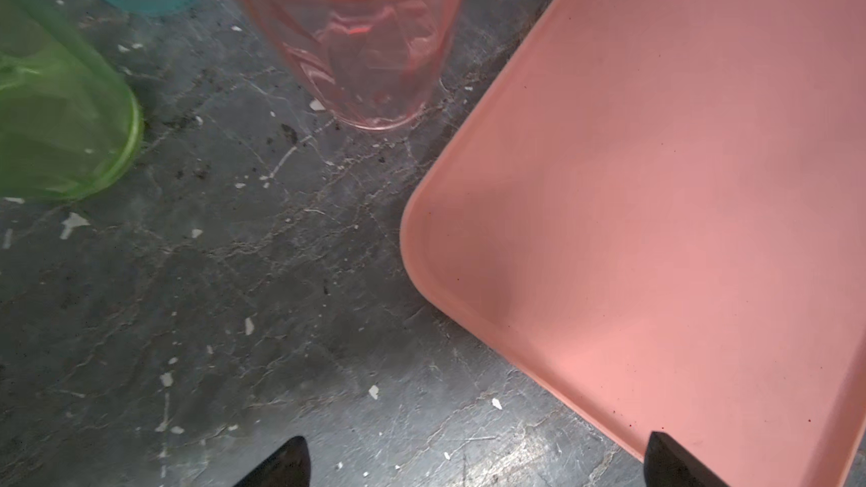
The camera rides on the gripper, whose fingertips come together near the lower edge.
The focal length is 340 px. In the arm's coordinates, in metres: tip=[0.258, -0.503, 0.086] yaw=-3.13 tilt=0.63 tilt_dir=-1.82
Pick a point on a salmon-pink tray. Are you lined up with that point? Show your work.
Salmon-pink tray: at (676, 211)
Where the gripper would land if it went straight down: (448, 399)
Offset right in the image ≈ 0.129 m
Offset up in the image ≈ 0.093 m
Image right, in the arm's axes = (cos(yaw), sin(yaw)) = (cos(-3.13), sin(-3.13)) = (-1.000, -0.012)
Image up, in the arm's axes = (-sin(yaw), cos(yaw)) = (0.012, -1.000)
Move = offset right × image right + offset up × image up = 0.129 × (-1.000, -0.012) + 0.093 × (0.012, -1.000) = (-0.128, -0.095) m
Target = tip + move = (0.258, -0.503) + (-0.128, -0.095) = (0.130, -0.598) m
Length of the move = √((-0.128)² + (-0.095)²) = 0.159 m
Lined up (within 0.02 m)? 0.159 ≥ 0.02, so no
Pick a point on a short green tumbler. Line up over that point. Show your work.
Short green tumbler: at (83, 100)
Where the gripper would land if it went straight down: (448, 399)
Offset right in the image ≈ -0.135 m
Offset up in the image ≈ 0.108 m
Image right, in the arm's axes = (cos(yaw), sin(yaw)) = (cos(-3.13), sin(-3.13)) = (-1.000, -0.012)
Image up, in the arm's axes = (-sin(yaw), cos(yaw)) = (0.012, -1.000)
Move = offset right × image right + offset up × image up = -0.135 × (-1.000, -0.012) + 0.108 × (0.012, -1.000) = (0.136, -0.106) m
Target = tip + move = (0.258, -0.503) + (0.136, -0.106) = (0.394, -0.609) m
Length of the move = √(0.136² + (-0.106)²) = 0.172 m
Lined up before moving (within 0.02 m)? 0.172 ≥ 0.02, so no
